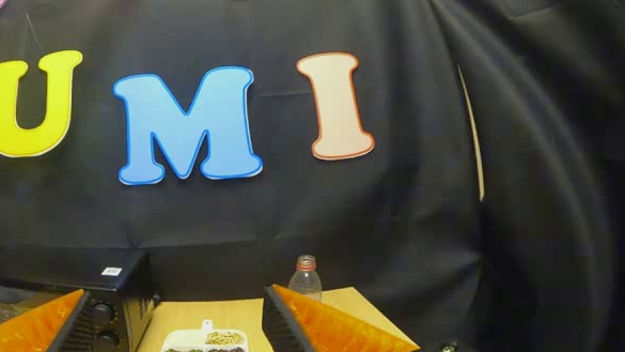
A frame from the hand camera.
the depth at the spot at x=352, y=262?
84.4 centimeters.

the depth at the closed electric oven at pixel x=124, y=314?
44.6 centimeters.

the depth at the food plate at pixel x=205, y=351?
52.5 centimeters.

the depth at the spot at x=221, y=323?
65.7 centimeters.

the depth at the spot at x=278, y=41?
77.4 centimeters.

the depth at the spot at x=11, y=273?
39.6 centimeters.

